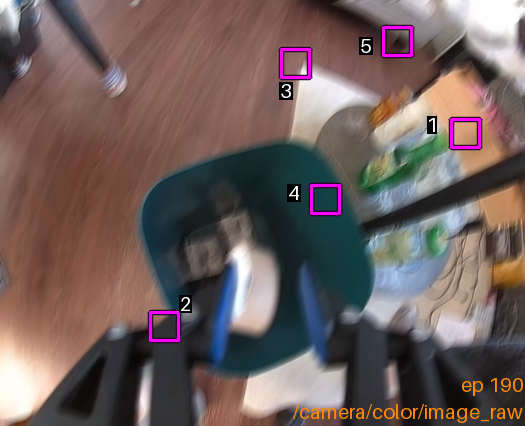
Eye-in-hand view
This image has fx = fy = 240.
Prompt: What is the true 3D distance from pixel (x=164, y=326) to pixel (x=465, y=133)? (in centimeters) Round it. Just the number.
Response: 39

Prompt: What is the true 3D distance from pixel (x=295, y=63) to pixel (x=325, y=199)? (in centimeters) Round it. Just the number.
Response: 60

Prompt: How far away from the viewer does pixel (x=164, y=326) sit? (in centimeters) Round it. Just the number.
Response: 7

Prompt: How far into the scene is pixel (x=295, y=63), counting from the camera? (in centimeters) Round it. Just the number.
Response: 67

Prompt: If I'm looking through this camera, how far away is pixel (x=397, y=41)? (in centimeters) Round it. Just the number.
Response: 89

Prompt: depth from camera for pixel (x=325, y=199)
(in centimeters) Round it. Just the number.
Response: 30

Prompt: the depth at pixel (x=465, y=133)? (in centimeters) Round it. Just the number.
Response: 23

